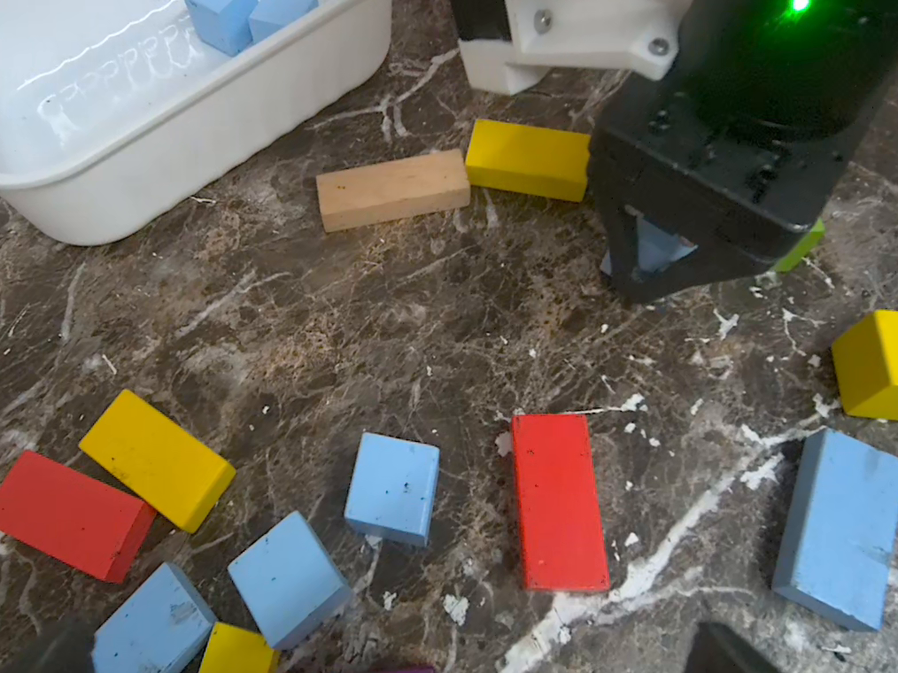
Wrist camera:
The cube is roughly 1.2 inches across.
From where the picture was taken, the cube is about 8.4 inches away.
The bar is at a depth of 8.3 inches.
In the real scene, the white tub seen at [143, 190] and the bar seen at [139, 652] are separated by 7.3 inches, point to point.
